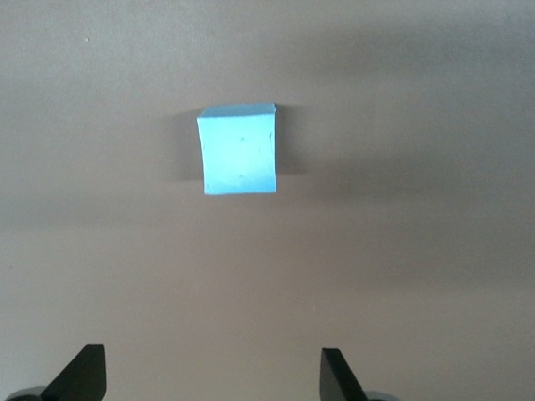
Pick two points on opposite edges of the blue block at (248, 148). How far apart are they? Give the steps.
True span ≈ 5.4 cm
Edge pixels: (202, 150), (274, 147)
Apparent span = √((274 − 202)² + (150 − 147)²) = 72 px
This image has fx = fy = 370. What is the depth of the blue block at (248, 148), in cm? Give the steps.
Distance from the camera = focal length × true span / apparent span = 370 × 5.4 / 72 = 27.8 cm
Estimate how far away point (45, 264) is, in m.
0.408
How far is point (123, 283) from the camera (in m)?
0.413
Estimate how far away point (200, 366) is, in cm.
46.3
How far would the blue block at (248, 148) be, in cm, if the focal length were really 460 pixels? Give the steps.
Distance from the camera = focal length × true span / apparent span = 460 × 5.4 / 72 = 34.5 cm
